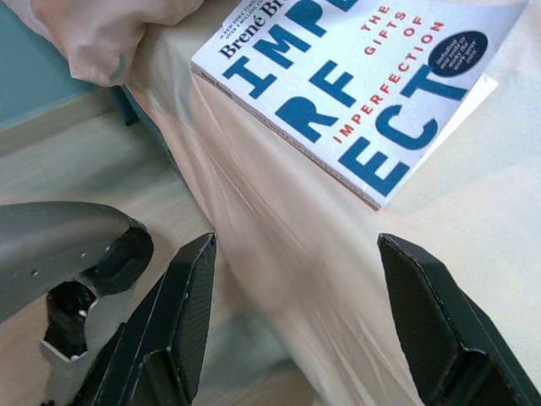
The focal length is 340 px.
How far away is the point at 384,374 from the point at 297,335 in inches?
4.68

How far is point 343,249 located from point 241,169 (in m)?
0.109

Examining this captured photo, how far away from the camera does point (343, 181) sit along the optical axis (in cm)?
22.3

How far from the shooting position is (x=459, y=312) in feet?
0.242

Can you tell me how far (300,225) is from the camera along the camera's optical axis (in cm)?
23.8

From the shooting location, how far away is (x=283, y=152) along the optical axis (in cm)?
24.4

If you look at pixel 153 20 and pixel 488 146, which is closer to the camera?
pixel 488 146

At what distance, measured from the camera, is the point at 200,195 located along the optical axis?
396mm

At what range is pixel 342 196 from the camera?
221mm

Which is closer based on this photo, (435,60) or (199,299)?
(199,299)

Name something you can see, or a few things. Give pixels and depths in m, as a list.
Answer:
- book (358,84): 0.246 m

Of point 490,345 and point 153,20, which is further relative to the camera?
point 153,20

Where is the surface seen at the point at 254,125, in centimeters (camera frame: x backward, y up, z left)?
(-25.9, 5.5, 1.1)

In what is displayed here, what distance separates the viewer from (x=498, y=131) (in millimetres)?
239

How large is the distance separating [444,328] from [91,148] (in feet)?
2.983

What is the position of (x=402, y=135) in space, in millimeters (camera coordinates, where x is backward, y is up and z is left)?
(-223, 41, -86)

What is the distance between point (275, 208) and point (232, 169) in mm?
60

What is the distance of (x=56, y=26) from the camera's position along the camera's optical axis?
26.7cm
